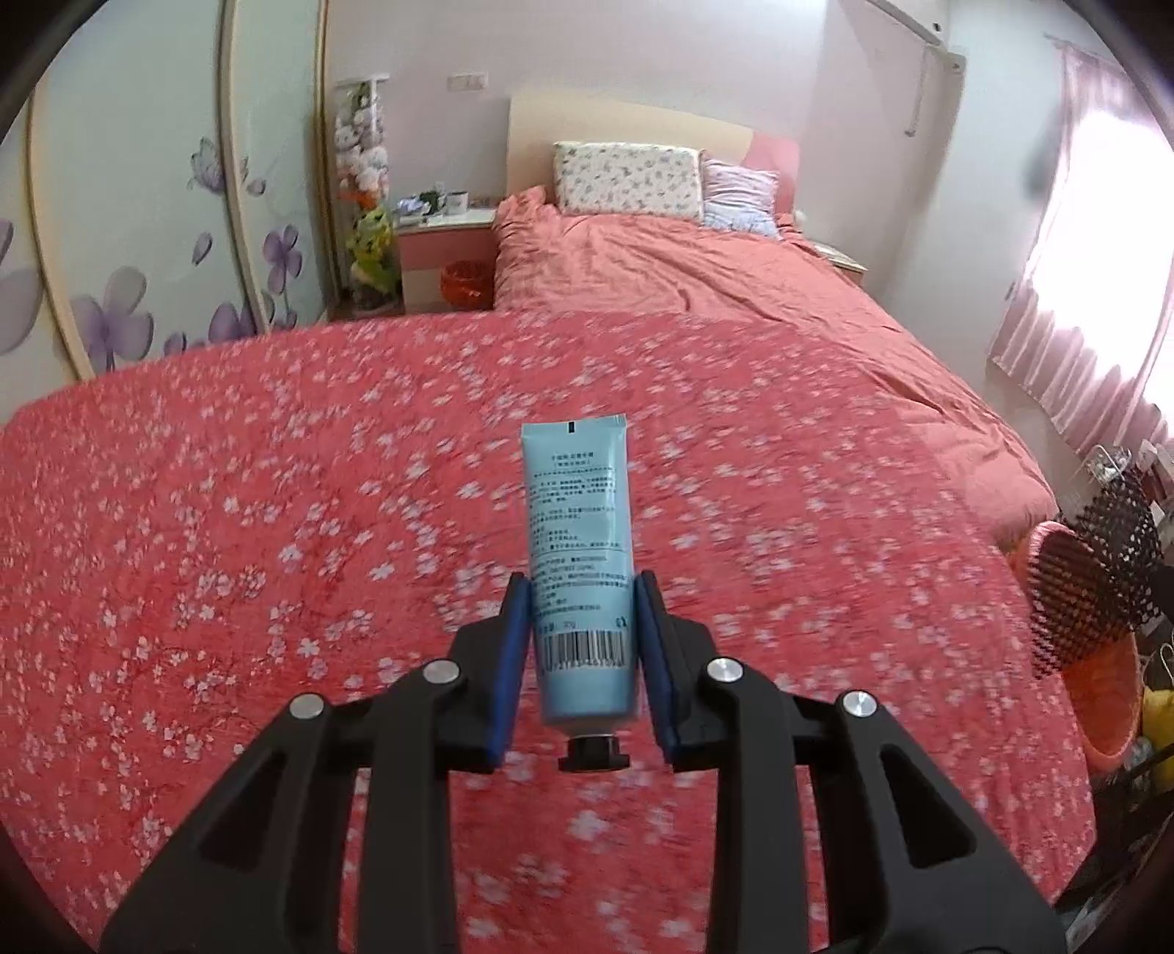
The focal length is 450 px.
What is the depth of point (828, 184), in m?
1.892
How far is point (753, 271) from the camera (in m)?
1.357
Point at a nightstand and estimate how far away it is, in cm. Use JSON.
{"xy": [434, 243], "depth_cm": 155.9}
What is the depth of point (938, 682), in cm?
16.4
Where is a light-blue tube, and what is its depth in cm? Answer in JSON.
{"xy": [577, 461], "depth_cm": 13.4}
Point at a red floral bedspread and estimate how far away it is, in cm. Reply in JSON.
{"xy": [226, 531], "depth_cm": 18.5}
